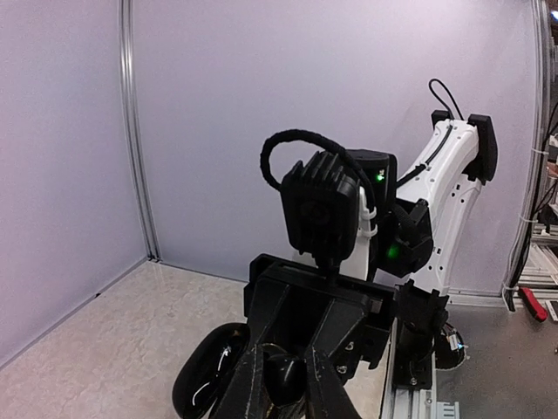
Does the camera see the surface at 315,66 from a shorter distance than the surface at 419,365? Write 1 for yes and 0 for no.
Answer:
0
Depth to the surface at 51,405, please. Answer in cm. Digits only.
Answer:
36.2
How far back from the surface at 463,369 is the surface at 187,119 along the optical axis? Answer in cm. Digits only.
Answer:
31.0
